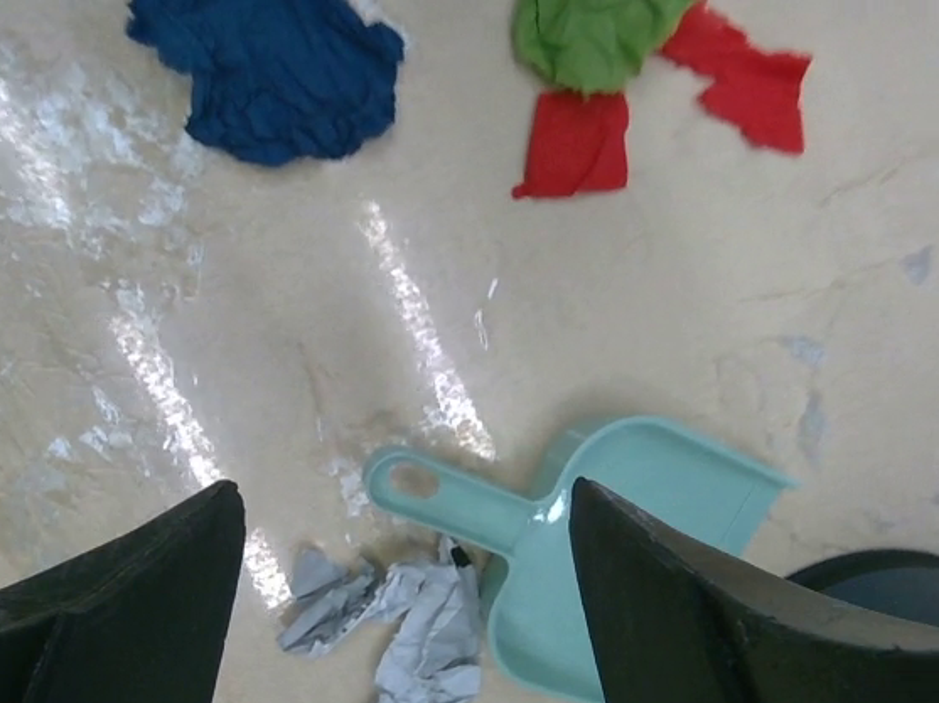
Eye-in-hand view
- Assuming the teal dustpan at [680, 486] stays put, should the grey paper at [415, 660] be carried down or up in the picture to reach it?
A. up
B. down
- A
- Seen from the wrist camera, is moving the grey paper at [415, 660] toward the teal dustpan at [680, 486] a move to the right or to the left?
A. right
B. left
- A
